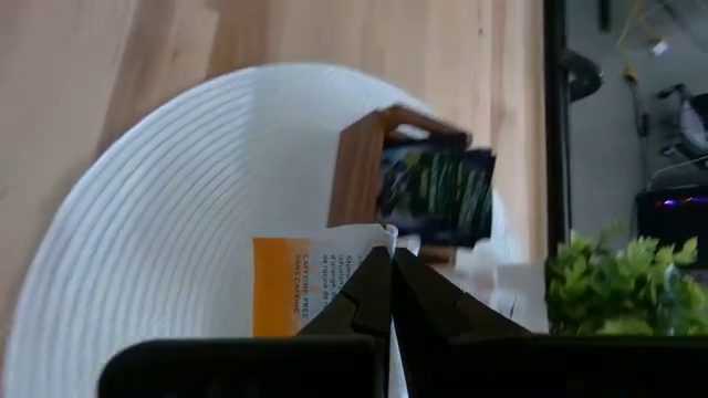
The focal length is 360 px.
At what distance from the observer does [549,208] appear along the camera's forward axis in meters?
0.400

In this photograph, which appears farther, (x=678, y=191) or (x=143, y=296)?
(x=678, y=191)

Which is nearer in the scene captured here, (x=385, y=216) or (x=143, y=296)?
(x=143, y=296)

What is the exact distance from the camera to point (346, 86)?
0.283m

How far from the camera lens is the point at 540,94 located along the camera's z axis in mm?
427

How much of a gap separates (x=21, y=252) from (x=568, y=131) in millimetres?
483

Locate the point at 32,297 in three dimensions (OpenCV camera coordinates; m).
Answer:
(-0.160, 0.048, 0.172)

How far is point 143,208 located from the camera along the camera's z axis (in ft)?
0.658

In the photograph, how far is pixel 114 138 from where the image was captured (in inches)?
7.83

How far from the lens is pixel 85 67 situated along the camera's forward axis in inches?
7.73

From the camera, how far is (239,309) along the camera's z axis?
0.221 meters

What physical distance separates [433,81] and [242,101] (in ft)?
0.596

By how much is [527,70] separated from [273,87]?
0.315m

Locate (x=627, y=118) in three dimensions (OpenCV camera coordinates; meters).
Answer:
(1.925, -0.588, 2.583)

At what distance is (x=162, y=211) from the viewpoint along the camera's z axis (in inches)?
8.08

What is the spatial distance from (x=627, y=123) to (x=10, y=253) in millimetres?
3233

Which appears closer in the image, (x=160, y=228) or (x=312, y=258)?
(x=312, y=258)
